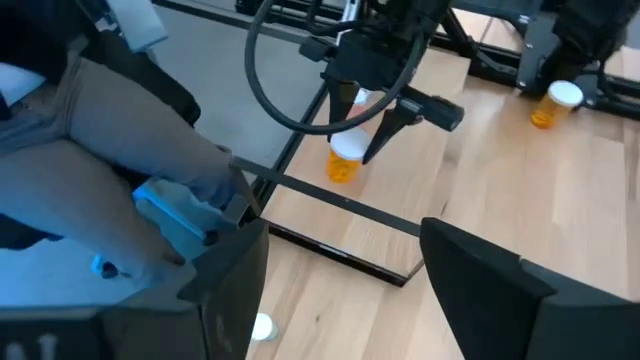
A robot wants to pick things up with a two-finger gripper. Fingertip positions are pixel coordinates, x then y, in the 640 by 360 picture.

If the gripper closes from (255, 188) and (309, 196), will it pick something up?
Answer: No

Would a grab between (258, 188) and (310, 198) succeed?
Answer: No

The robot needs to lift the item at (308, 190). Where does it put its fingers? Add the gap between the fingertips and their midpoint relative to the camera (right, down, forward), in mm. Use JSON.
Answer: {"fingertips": [[288, 169], [289, 223]], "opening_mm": 60, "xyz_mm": [-31, 20, 318]}

